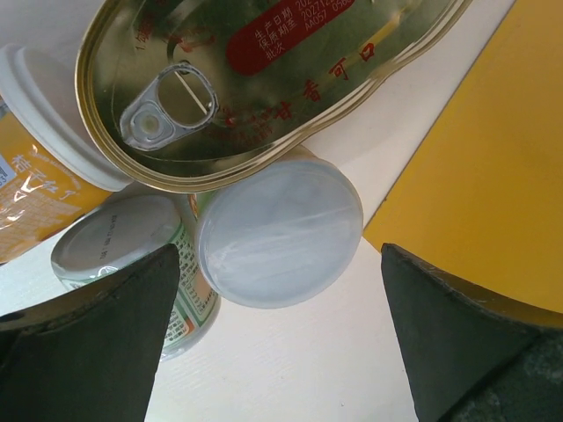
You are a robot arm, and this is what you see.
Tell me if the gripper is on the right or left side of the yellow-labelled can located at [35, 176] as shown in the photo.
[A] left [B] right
B
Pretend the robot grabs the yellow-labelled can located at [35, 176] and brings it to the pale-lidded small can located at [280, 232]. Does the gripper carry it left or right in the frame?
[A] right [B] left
A
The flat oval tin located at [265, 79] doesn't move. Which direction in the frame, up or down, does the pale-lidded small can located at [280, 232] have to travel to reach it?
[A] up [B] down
A
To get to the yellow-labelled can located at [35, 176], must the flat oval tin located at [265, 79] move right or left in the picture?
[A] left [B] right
A
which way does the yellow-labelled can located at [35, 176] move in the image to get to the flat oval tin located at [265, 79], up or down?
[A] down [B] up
B
